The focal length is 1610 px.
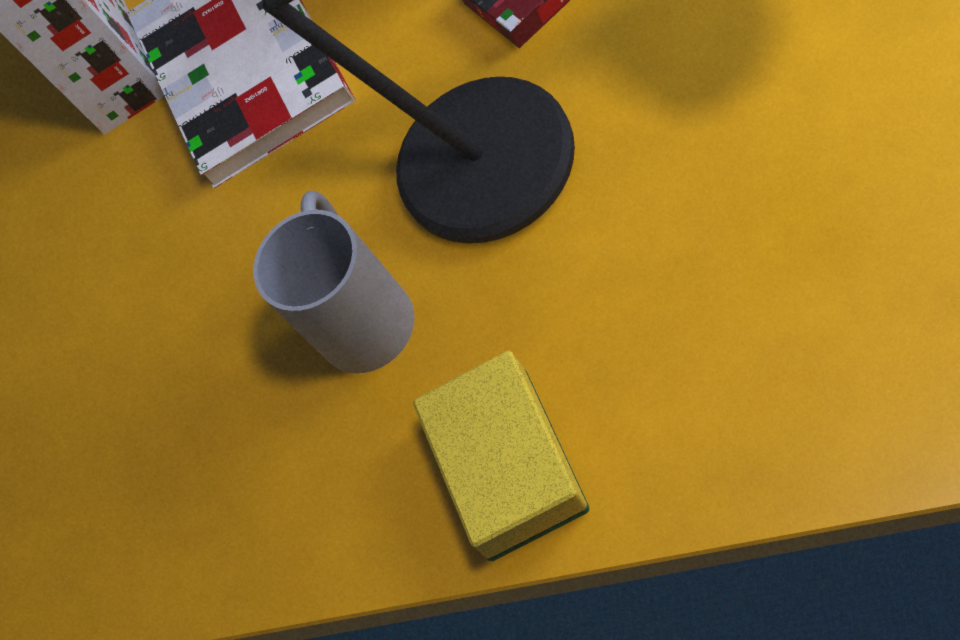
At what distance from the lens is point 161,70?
1246 mm

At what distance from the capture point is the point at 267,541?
1068mm

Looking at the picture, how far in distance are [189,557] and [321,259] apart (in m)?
0.219

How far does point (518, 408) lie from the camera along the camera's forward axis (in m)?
1.010

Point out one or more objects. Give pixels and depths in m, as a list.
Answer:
- book (236, 79): 1.217 m
- sponge (500, 457): 1.000 m

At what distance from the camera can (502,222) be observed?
1.093 meters

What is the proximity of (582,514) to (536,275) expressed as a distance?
6.89 inches

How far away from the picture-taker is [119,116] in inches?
49.50

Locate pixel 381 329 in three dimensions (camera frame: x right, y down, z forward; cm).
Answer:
(-6.5, 0.6, 106.5)

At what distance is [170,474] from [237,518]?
6.6 centimetres

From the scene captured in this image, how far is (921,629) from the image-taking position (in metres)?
1.797

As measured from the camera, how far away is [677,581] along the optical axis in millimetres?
1911

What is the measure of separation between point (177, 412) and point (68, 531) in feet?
0.364

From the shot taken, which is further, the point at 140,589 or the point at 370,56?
the point at 370,56

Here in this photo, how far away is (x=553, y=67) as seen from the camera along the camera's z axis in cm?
115.4

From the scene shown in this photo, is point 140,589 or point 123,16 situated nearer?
point 140,589

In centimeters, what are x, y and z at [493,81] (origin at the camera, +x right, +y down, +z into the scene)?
(1.0, -16.9, 114.3)

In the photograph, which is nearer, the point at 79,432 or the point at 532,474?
the point at 532,474
